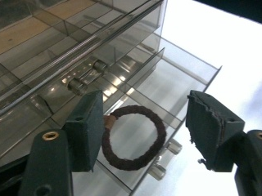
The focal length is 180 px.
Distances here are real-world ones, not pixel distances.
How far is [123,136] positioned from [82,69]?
0.10m

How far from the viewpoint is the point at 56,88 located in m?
0.12

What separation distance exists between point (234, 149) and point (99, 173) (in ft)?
0.44

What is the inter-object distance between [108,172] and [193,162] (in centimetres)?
8.7

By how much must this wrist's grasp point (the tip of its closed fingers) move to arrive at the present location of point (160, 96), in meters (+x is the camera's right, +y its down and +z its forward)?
(0.029, -0.008, 0.120)

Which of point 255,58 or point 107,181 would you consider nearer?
point 107,181

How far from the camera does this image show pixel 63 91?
0.12m

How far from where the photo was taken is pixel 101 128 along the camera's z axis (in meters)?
0.10

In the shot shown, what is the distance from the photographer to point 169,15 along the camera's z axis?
350 millimetres

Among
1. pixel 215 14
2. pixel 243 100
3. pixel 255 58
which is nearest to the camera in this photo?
pixel 243 100

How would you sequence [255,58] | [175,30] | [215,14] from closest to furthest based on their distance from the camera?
[255,58], [175,30], [215,14]

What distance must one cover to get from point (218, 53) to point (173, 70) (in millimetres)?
87

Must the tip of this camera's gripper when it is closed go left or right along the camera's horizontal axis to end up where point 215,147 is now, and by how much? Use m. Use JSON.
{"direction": "right", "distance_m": 0.028}

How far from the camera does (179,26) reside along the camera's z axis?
32.8 centimetres

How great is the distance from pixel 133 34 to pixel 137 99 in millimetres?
88

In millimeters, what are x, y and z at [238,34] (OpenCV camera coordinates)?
(189, -113, 314)

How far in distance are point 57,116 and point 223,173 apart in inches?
6.59

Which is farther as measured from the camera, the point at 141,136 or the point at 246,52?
the point at 246,52

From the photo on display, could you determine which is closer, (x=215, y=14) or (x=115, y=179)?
(x=115, y=179)

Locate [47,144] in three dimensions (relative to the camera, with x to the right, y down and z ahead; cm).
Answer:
(-3.0, 1.7, 6.4)

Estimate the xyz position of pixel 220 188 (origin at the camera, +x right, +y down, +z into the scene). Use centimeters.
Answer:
(8.6, 8.6, 16.9)

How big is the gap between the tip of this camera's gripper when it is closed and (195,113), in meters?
0.03

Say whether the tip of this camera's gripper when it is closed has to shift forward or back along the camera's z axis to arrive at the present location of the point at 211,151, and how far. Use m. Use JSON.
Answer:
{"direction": "back", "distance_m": 0.032}

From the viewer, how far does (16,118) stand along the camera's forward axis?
0.10 metres

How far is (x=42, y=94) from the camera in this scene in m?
0.11

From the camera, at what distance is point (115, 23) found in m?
0.15

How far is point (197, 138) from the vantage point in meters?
0.09
